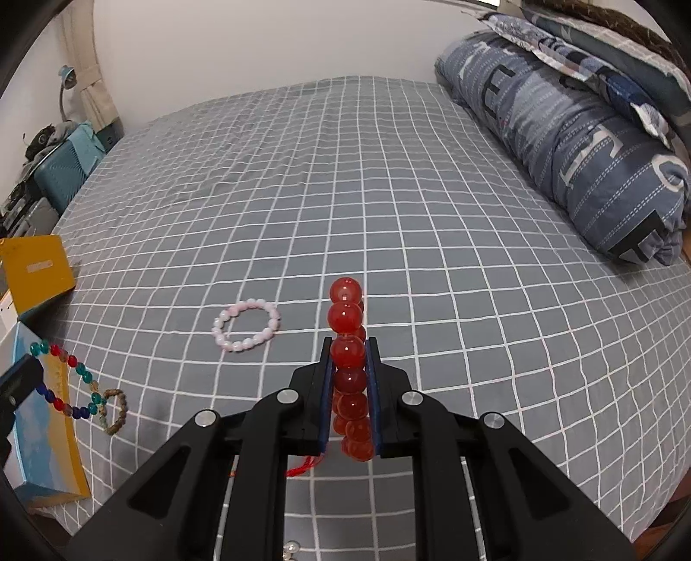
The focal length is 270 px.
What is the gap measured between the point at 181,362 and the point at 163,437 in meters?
0.09

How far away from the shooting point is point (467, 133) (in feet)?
1.95

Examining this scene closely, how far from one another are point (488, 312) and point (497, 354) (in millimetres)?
53

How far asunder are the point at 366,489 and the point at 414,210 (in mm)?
371

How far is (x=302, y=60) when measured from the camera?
27.65 inches

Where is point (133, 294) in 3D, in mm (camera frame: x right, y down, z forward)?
(-331, 21, 301)

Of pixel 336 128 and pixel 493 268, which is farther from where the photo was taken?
pixel 336 128

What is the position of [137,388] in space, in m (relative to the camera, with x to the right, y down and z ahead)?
(-0.249, 0.125, 0.214)

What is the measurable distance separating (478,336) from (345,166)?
0.40 m

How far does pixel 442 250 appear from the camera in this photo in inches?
13.18

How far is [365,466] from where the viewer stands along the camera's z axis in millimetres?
184

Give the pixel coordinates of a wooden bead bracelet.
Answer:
[116,410]

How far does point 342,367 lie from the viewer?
9.8 centimetres

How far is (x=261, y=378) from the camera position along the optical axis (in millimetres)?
234

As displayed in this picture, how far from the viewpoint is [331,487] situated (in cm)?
17.2

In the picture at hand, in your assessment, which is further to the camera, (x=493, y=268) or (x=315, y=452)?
(x=493, y=268)

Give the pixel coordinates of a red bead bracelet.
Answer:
(348, 319)

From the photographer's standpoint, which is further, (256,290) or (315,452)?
(256,290)

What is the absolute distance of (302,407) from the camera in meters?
0.07
